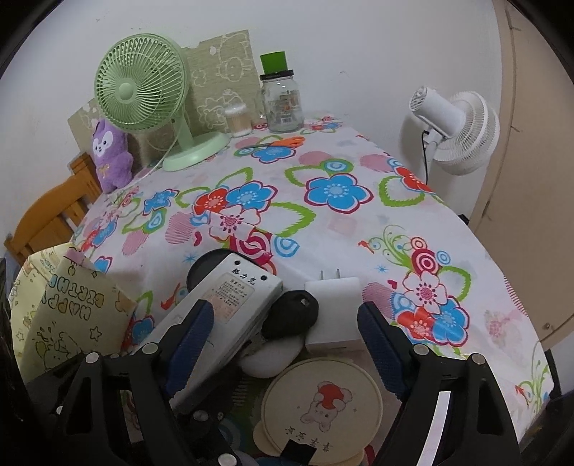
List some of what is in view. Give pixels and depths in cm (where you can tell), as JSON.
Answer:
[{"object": "white plug adapter", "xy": [334, 312], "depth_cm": 13.2}, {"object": "glass jar", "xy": [282, 103]}, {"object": "white fan", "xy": [463, 132]}, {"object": "flowered cloth", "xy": [323, 214], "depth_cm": 22.9}, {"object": "green fan", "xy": [144, 89], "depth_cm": 24.7}]

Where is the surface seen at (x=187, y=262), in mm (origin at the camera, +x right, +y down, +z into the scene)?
(-103, 18, 217)

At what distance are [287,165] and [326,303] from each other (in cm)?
24.6

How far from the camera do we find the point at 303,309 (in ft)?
0.416

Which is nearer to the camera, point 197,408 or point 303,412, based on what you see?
point 197,408

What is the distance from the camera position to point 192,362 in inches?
3.14

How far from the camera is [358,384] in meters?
0.109

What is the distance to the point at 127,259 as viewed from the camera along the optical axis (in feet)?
0.789

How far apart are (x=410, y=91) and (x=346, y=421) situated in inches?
31.72

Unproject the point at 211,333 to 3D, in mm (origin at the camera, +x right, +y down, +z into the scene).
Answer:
(-42, 50, 113)

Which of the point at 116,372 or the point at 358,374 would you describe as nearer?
the point at 116,372

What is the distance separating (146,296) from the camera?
193mm

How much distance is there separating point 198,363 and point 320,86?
64.5 cm

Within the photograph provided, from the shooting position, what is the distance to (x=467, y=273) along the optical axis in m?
0.147

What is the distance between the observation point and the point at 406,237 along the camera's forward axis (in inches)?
7.42

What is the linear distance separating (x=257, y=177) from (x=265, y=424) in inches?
11.65

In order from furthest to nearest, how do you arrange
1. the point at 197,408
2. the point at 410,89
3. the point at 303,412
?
1. the point at 410,89
2. the point at 303,412
3. the point at 197,408

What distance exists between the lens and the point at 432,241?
18.0 cm
